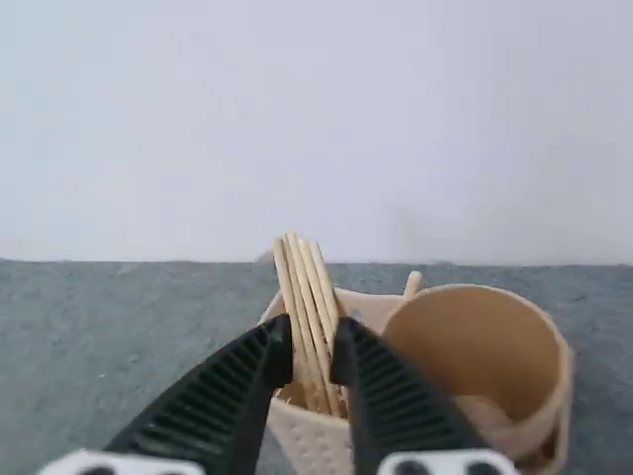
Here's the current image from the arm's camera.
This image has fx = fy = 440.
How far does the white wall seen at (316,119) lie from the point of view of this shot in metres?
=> 0.397
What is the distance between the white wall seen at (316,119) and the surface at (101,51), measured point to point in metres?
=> 0.192
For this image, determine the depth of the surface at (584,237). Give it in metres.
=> 0.427
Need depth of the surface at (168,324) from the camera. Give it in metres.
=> 0.473
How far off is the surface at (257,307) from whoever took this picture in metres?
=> 0.467
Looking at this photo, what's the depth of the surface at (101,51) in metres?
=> 0.383
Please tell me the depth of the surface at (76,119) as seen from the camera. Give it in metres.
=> 0.435
